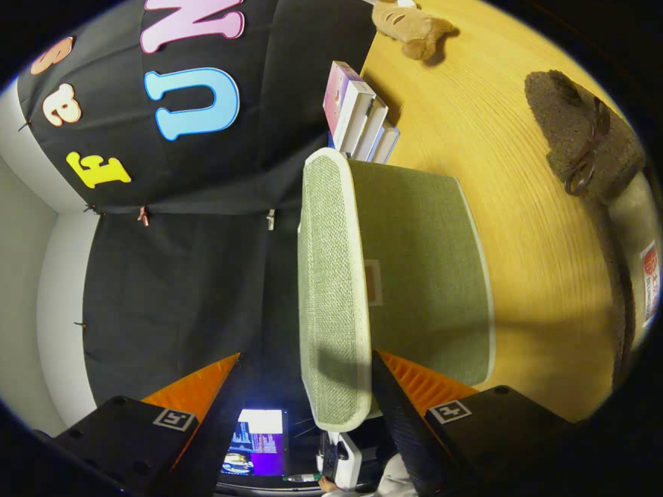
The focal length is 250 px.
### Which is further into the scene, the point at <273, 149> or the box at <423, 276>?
the point at <273, 149>

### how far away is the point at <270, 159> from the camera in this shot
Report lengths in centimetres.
93.2 cm

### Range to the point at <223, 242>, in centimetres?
109.0 cm

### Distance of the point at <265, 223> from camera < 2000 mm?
yes

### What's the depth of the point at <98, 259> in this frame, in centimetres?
91.0 cm

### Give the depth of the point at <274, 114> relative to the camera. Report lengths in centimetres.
69.8 cm

